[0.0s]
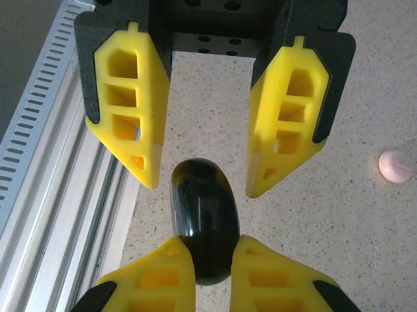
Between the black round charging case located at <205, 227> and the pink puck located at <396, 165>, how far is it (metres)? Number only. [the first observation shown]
0.370

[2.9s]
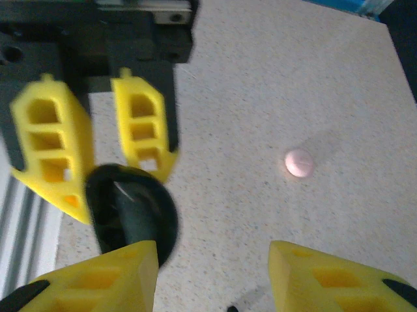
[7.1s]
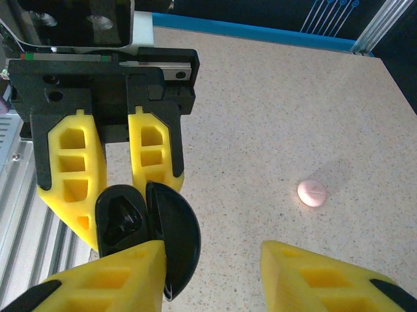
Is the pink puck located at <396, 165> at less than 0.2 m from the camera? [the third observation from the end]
no

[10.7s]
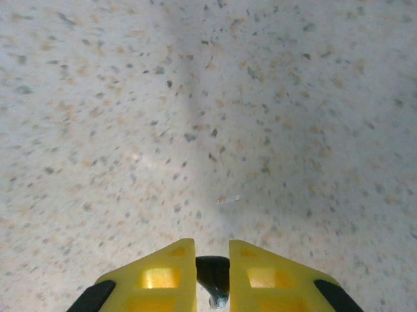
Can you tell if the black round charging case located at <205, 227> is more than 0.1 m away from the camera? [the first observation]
no

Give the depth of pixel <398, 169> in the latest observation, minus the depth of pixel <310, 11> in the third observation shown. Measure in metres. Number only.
-0.594

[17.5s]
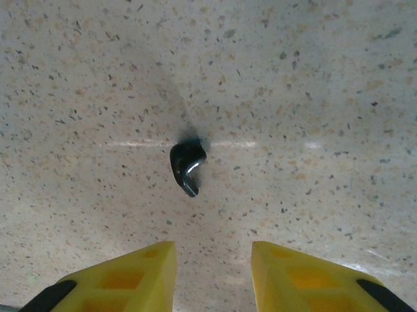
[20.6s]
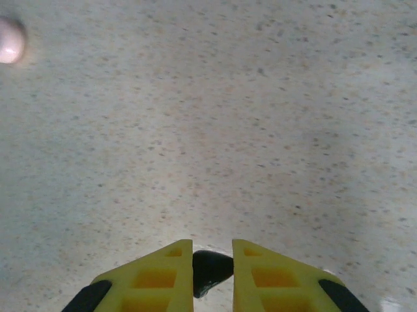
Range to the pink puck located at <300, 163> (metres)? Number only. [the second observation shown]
0.407

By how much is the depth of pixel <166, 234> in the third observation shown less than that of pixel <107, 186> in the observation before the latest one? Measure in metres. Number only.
0.051

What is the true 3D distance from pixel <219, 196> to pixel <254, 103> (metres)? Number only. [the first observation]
0.049

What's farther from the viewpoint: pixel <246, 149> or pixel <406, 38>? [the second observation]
pixel <406, 38>

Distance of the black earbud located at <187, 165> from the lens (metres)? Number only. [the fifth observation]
0.113

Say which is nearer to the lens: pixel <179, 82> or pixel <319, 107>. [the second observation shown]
pixel <179, 82>

